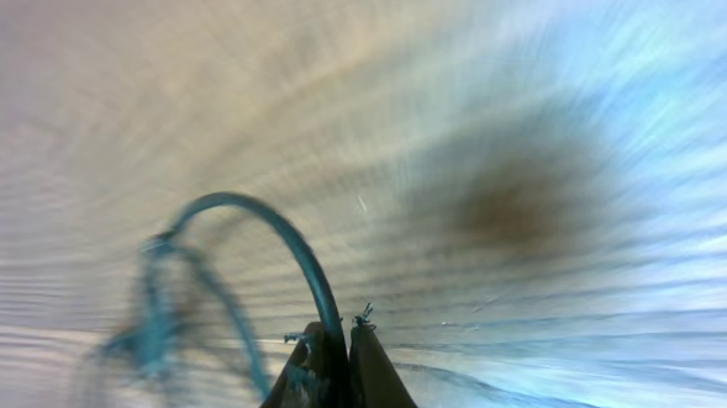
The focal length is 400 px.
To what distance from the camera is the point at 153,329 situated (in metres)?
0.191

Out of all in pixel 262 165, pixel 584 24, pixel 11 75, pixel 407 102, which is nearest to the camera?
pixel 584 24

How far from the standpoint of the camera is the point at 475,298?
0.132 meters

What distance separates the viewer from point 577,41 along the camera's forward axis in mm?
116

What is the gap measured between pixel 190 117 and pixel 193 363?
112 mm

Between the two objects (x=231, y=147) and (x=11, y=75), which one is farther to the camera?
(x=11, y=75)

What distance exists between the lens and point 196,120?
0.566 feet

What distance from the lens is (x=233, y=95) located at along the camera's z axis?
16.4cm

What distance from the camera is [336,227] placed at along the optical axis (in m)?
0.150

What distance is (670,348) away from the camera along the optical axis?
0.113m

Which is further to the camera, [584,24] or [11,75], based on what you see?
[11,75]

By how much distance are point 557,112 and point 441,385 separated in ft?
0.315

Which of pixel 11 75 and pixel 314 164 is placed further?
pixel 11 75

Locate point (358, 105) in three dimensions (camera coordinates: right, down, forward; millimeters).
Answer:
(-2, -35, 143)

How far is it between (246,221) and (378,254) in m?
0.059

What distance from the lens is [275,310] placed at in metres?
0.163

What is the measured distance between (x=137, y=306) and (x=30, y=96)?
0.140 m

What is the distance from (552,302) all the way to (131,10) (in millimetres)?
217

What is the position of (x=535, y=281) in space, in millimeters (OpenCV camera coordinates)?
(52, 24, 125)

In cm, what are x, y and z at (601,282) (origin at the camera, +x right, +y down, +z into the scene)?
(6.9, 2.3, 11.8)

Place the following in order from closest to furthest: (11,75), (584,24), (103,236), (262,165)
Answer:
1. (584,24)
2. (262,165)
3. (103,236)
4. (11,75)

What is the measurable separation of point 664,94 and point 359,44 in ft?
0.304

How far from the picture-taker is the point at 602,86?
0.376ft
